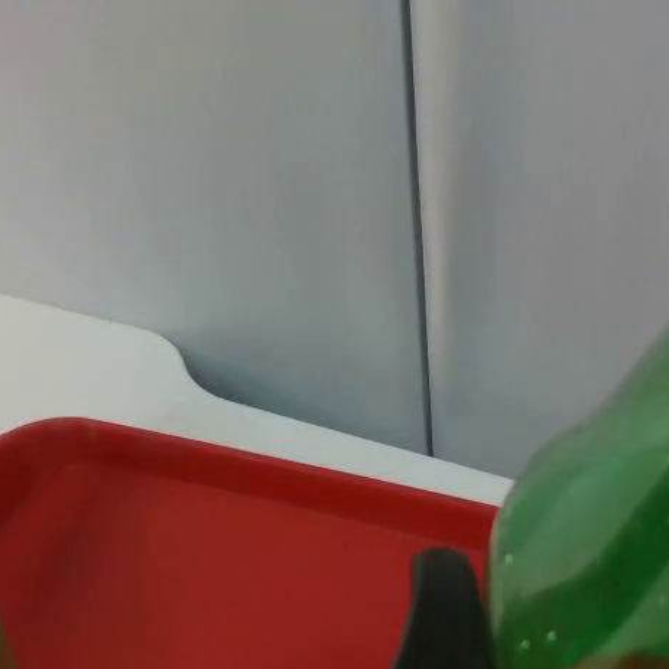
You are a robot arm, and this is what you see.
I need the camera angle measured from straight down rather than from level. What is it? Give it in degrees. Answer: 52°
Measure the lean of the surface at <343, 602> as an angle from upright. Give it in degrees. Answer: 90°
